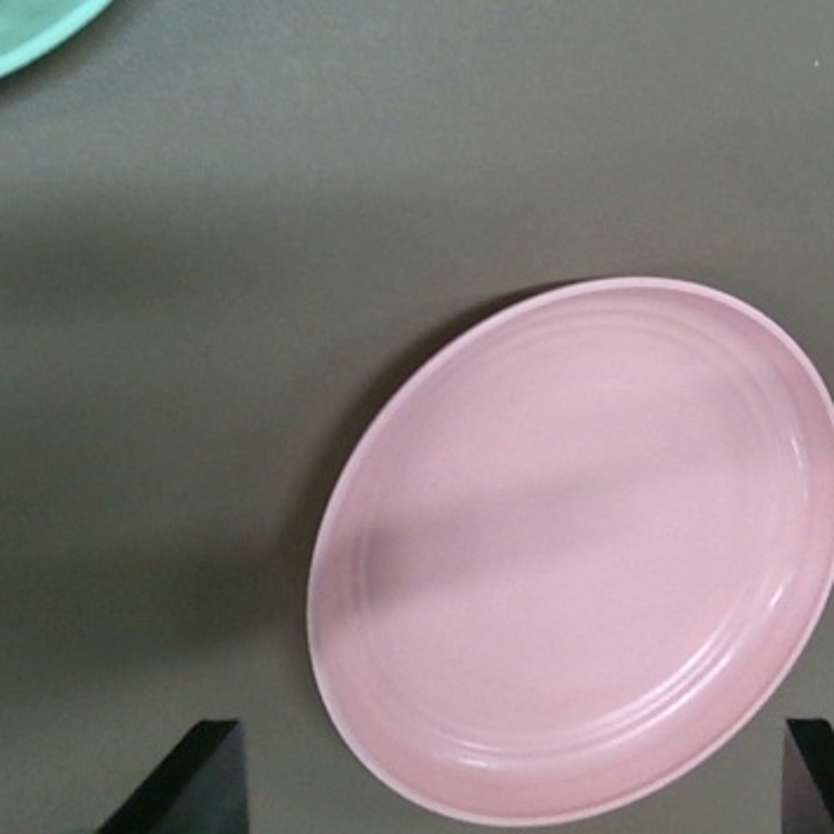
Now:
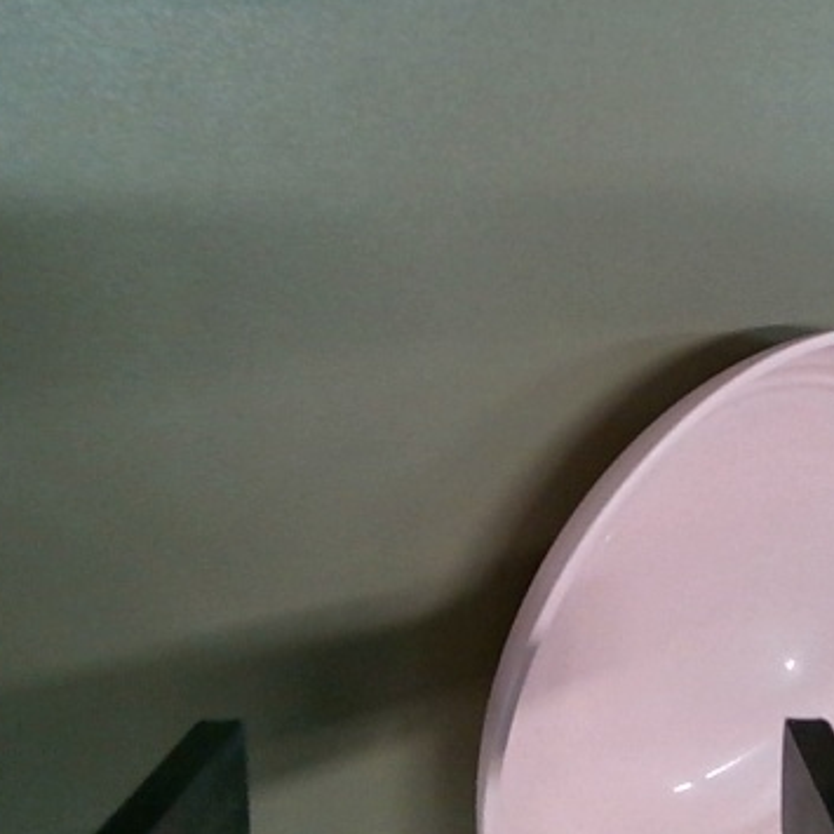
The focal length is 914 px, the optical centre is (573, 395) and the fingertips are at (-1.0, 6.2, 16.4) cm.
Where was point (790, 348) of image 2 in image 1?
[532, 302]
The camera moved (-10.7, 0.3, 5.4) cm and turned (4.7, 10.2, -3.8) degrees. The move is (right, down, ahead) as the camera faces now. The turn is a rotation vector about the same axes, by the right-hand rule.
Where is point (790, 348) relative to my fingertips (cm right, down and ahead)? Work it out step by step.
Match in image 1: (532, 302)
Lens distortion: small
Without the rotation = (532, 302) rotated by (-4.7, -10.2, 3.8) degrees = (370, 368)
Shift in x = 370 - 790 = -420 px
Pixels from centre = 370 - 573 = -203 px
Depth = (focal length · move right - pixels from centre · move ahead) / shift = (914 · (-10.7) - (-203) · 5.4) / (-420) = (-9779.8 - (-1096.2)) / (-420) = -8683.6 / (-420) = 20.7 cm
Right of the camera = (x - centre x) · depth / focal length = (790 - 573) · 20.7 / 914 = 4.9 cm
Down from the camera = (y - centre y) · depth / focal length = (348 - 395) · 20.7 / 914 = -1.1 cm
From the fingertips = (right, down, depth) - fingertips = (4.9, -1.1, 20.7) - (-1.0, 6.2, 16.4) = (5.9, -7.3, 4.3) cm
Is that point where the fingertips would close? no
